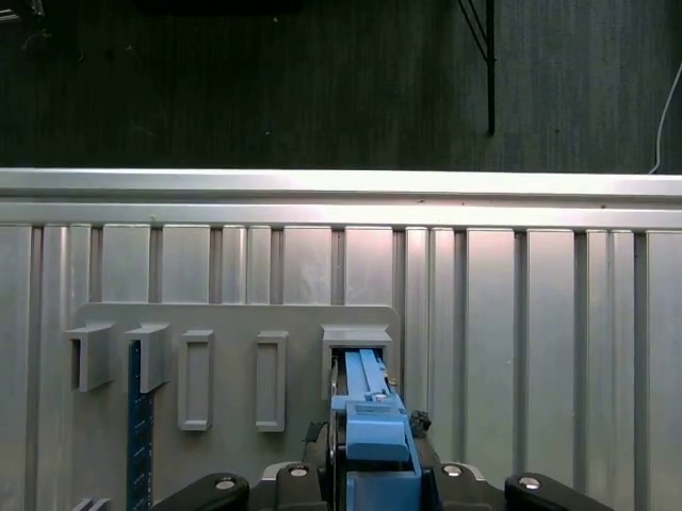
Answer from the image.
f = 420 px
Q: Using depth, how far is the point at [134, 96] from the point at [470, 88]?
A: 87.9 centimetres
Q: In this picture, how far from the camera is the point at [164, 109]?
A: 109.7 centimetres
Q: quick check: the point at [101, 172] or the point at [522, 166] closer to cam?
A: The point at [101, 172]
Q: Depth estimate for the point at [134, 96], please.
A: 109.8 centimetres
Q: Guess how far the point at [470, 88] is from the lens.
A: 109.5 centimetres
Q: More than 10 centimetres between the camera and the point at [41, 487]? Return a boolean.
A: True
